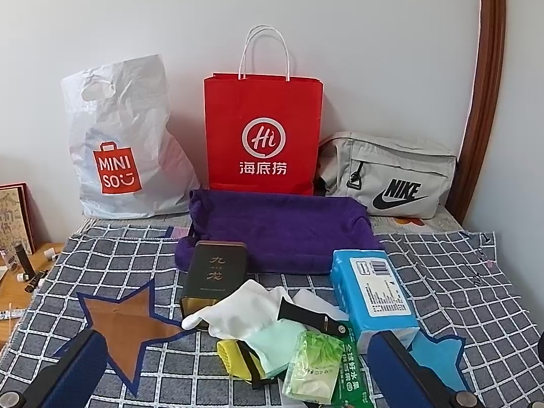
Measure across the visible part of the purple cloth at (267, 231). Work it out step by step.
True size ~ 33.9 cm
Opposite edges: (191, 229), (373, 235)
Size in the image = sqrt((373 - 191)**2 + (235 - 229)**2) = 182 px
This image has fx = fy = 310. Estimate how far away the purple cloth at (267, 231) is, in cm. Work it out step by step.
Distance from the camera = focal length * true size / size in the image = 310 * 33.9 / 182 = 57.7 cm
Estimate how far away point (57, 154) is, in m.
0.705
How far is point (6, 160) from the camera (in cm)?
69.7
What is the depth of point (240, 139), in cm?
59.2
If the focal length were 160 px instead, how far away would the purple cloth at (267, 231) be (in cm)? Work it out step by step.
Distance from the camera = focal length * true size / size in the image = 160 * 33.9 / 182 = 29.8 cm
